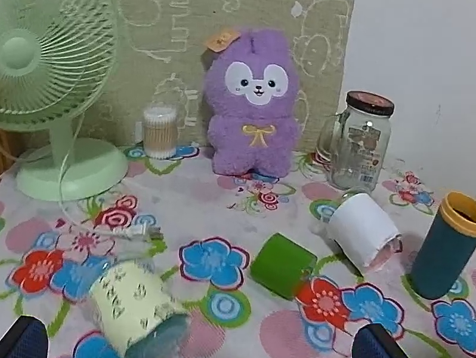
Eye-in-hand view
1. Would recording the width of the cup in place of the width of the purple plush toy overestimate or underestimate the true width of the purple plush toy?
underestimate
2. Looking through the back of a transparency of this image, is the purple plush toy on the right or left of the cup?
right
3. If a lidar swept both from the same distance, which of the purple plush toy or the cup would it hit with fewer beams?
the cup
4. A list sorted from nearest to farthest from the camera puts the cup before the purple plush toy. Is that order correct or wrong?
correct
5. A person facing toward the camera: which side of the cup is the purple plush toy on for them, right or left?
right
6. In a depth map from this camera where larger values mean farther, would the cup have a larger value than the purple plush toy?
no
